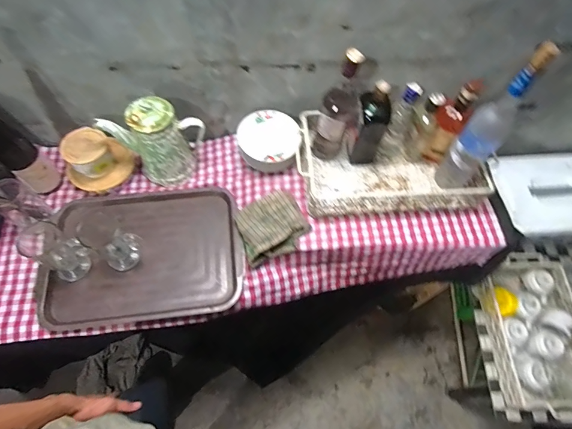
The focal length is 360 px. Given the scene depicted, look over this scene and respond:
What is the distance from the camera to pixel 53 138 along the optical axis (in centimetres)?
84.7

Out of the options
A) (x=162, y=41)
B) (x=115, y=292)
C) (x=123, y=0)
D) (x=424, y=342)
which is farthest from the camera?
(x=424, y=342)

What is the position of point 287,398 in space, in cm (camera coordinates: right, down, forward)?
(0.5, 65.6, 127.2)

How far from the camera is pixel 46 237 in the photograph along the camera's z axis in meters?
0.776

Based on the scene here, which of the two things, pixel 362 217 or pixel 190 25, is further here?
pixel 362 217

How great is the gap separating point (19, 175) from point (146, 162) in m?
0.252

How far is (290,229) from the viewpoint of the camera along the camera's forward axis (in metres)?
0.769

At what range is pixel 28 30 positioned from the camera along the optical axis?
2.048ft

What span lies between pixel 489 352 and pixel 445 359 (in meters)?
0.386

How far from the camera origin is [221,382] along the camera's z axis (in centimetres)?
129.5

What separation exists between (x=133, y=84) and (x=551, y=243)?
4.219ft

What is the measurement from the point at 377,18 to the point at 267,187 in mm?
414

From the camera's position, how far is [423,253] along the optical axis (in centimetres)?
80.8

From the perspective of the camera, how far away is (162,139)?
2.424ft

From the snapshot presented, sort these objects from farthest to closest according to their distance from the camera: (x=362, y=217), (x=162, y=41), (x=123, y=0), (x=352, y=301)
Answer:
(x=352, y=301), (x=362, y=217), (x=162, y=41), (x=123, y=0)

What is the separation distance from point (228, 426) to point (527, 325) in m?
0.993

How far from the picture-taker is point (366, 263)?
2.691 feet

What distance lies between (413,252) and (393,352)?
68.0 cm

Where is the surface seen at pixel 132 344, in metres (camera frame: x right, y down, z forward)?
(-0.547, 0.464, 1.269)

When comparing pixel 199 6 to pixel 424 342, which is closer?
pixel 199 6

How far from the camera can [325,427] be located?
4.085ft

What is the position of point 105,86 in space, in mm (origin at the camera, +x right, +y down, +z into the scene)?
(-377, -268, 746)

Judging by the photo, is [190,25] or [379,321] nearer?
[190,25]
